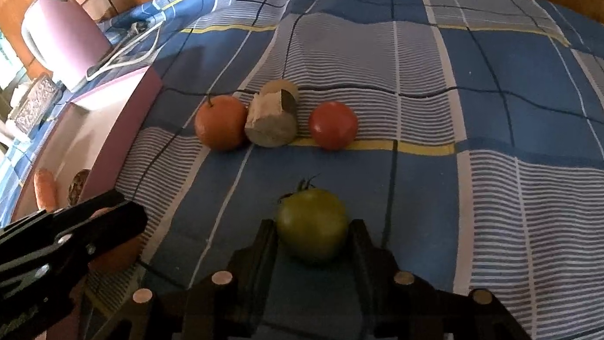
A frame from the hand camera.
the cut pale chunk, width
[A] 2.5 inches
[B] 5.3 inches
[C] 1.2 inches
[C]
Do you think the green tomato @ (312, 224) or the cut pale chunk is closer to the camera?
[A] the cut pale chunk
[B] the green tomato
[B]
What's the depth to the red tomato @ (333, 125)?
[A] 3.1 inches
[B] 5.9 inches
[B]
